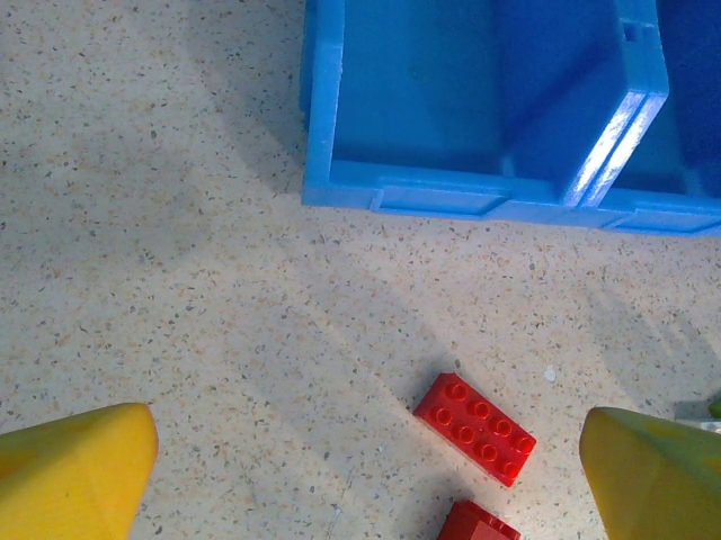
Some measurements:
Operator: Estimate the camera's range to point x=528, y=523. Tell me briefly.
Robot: I'd estimate 10.1 inches.
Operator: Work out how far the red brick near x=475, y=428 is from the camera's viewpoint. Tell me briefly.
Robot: 9.6 inches.
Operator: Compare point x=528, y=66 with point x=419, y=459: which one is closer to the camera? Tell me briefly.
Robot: The nearer one is point x=419, y=459.
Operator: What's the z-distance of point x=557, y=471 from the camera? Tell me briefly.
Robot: It's about 10.5 inches away.
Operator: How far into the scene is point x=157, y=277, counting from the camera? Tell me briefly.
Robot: The depth is 9.8 inches.
